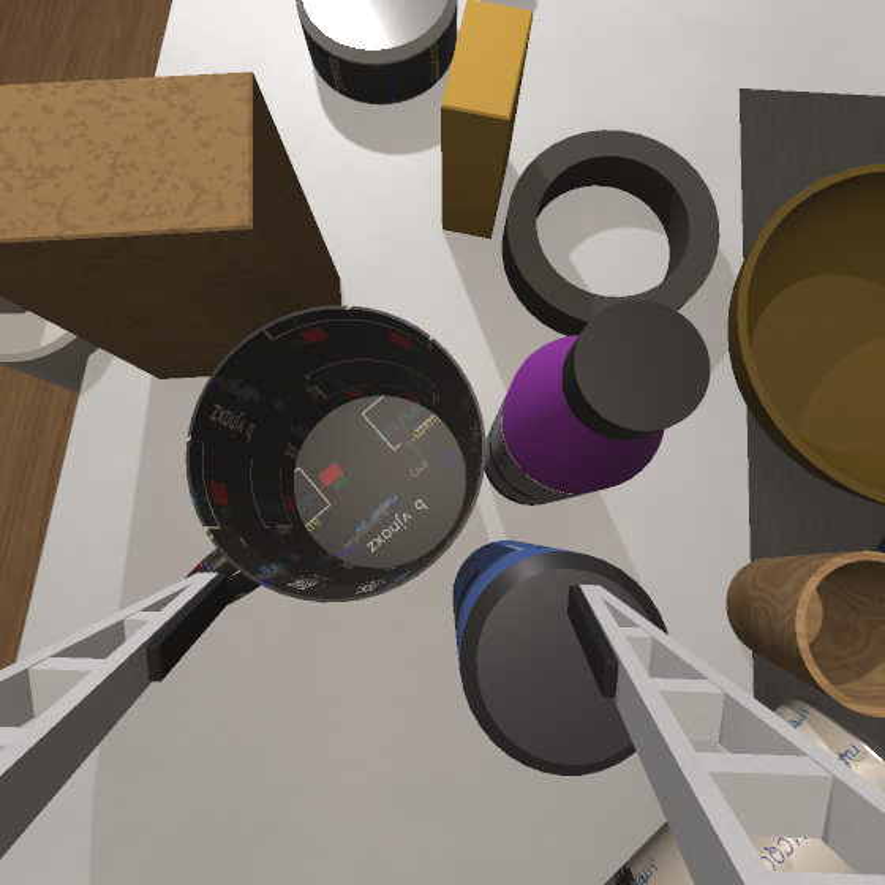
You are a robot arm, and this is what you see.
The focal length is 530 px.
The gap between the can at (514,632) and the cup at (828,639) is 3 inches.
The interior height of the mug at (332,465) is 4 inches.
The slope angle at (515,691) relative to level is 0°.
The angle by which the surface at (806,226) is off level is 59°.
